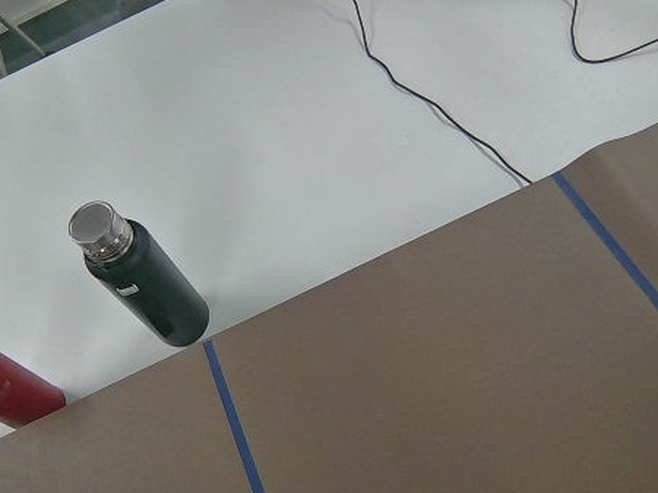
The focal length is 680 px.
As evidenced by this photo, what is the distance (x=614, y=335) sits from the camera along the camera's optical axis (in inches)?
24.21

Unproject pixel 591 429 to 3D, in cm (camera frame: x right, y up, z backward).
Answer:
(22.4, -15.6, -57.7)

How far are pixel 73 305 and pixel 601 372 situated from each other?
0.636 meters

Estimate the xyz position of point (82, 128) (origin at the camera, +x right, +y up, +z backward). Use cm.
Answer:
(-37.8, 18.2, -104.8)

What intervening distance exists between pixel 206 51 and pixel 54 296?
1.471 ft

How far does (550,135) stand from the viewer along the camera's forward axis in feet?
2.853

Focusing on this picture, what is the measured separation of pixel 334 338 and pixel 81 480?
0.281m

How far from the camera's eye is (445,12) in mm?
1018

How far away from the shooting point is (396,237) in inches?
32.95

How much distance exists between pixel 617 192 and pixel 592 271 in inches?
3.71

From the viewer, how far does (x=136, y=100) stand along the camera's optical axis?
1.056m

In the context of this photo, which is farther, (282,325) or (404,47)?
(404,47)

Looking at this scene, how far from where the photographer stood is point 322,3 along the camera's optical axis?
3.548ft

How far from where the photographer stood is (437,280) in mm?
679

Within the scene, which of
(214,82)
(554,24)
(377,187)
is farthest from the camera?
(214,82)

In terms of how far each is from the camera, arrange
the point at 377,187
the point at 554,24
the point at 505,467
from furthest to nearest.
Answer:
the point at 554,24, the point at 377,187, the point at 505,467

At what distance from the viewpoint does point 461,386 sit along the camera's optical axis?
61.9 centimetres

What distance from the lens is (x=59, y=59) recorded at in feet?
3.755

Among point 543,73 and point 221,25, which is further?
point 221,25

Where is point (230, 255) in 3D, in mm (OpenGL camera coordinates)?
(-127, -11, -872)

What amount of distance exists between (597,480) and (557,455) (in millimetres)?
35

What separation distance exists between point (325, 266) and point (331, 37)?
39.6 centimetres

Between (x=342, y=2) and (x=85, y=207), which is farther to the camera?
(x=342, y=2)
